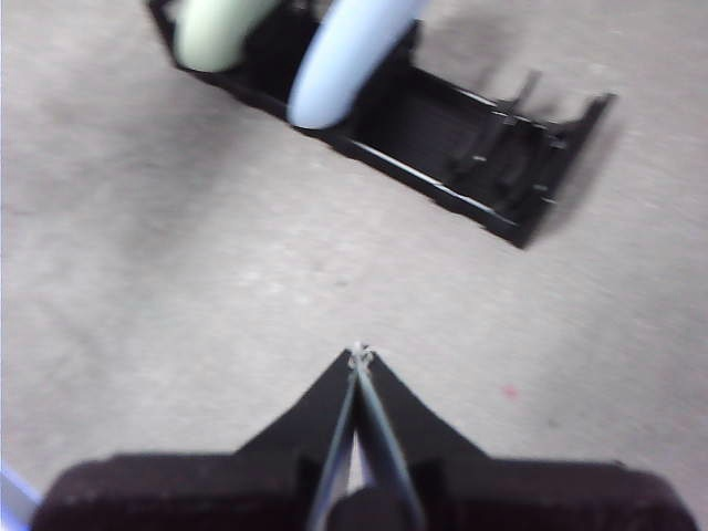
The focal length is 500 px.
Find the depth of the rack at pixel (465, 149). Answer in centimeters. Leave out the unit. 45.7
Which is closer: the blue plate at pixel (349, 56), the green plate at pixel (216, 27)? blue plate
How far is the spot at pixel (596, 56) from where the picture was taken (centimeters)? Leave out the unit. 51.4
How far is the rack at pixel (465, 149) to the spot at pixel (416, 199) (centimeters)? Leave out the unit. 6.5
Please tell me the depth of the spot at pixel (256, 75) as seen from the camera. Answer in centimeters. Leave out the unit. 47.1
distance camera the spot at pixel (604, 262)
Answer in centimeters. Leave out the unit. 42.4
